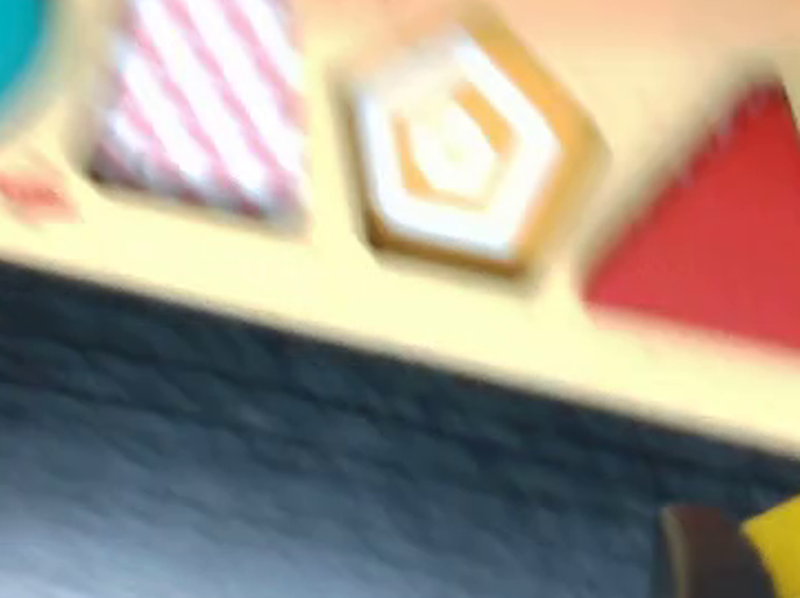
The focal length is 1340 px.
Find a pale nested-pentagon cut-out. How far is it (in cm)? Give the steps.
Pixel: (475, 147)
Endpoints: (401, 51), (530, 265)
Apparent span = sqrt((530 - 401)^2 + (265 - 51)^2) = 250 px
Physical span ≈ 3.6 cm
Depth = focal length * physical span / apparent span = 1340 * 3.6 / 250 = 19.3 cm
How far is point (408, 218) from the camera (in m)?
0.19
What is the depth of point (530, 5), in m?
0.18
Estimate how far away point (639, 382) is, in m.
0.19
